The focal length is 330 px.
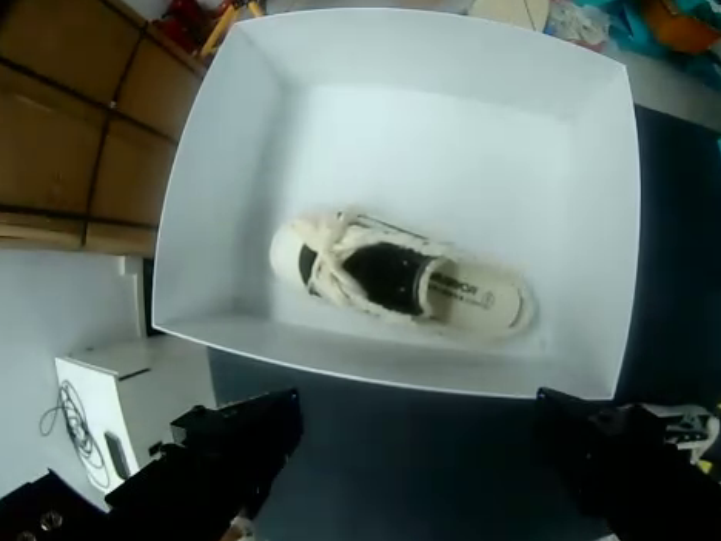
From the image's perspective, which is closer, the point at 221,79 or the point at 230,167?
the point at 221,79

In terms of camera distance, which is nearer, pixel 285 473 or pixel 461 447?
pixel 461 447

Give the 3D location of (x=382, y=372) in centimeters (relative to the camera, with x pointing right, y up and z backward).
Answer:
(1.5, -7.2, -22.3)

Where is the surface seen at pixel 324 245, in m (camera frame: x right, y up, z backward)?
(-0.031, 0.021, -0.280)

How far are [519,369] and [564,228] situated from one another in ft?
0.551

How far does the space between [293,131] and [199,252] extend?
180 millimetres

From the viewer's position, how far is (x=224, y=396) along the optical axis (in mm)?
376

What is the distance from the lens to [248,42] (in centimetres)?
27.1

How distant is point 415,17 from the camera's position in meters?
0.216

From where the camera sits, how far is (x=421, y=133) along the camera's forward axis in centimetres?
33.9

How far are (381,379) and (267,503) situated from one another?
13.55 inches

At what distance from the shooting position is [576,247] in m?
0.273

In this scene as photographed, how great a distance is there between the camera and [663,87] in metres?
0.781

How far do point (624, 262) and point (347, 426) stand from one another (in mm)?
328

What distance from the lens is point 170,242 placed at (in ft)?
0.831

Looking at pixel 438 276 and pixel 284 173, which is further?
pixel 284 173

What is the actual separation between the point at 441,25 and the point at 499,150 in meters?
0.160

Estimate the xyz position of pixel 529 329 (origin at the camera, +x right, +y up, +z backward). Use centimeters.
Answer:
(17.8, -6.3, -31.0)

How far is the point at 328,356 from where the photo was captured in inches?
9.81

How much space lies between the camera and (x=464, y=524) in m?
0.319

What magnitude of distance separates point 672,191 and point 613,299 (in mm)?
278
